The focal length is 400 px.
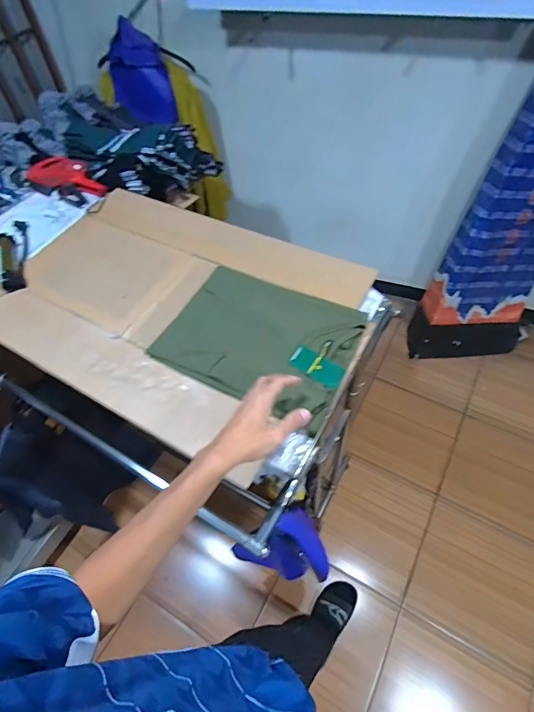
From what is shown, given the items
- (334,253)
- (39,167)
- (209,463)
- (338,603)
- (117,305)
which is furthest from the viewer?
(334,253)

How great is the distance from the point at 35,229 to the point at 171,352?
2.033ft

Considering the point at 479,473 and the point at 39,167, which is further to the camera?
the point at 479,473

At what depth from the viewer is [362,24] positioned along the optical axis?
5.146ft

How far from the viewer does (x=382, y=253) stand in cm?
206.8

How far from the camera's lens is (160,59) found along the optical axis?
1618 mm

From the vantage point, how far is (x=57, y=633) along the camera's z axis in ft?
0.960

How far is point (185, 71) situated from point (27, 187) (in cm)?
96.5

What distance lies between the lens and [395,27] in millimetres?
1534

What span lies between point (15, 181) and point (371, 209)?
156.5cm

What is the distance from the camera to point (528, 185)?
55.86 inches

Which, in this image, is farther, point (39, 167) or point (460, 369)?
point (460, 369)

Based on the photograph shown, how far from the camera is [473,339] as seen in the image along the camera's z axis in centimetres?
185.6

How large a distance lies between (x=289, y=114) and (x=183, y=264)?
4.607 feet

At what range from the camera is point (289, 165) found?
2.024 meters

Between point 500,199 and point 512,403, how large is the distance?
0.884 metres

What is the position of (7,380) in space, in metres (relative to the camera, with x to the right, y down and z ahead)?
(-0.632, 0.059, 0.963)

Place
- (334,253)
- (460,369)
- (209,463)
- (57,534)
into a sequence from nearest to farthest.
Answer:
(209,463) < (57,534) < (460,369) < (334,253)

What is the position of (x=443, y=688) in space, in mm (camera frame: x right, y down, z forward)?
(579, 1088, 1293)

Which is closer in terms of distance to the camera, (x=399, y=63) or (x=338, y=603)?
(x=338, y=603)

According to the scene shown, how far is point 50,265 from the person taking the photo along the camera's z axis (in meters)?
0.928

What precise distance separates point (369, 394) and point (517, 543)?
796 mm

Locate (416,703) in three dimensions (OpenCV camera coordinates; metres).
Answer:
(0.494, 1.149, 1.307)
